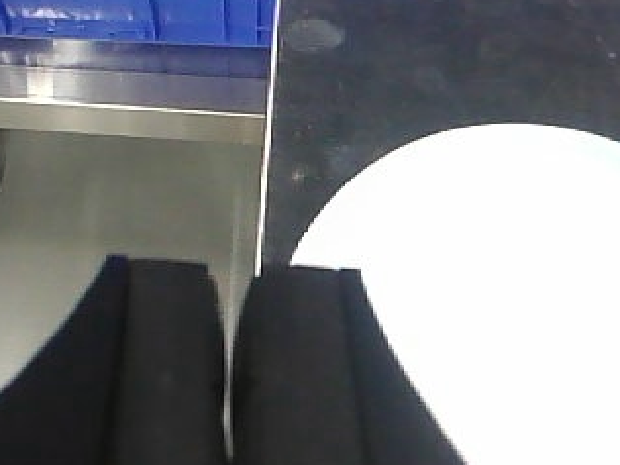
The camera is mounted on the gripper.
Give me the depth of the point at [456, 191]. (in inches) 15.1 inches.
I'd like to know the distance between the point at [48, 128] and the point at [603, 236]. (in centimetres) 62.0 centimetres.
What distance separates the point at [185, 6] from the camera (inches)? 32.5 inches.
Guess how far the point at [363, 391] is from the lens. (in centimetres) 9.4 centimetres.
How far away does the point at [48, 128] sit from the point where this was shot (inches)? 34.7 inches.
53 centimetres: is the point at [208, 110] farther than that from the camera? Yes.
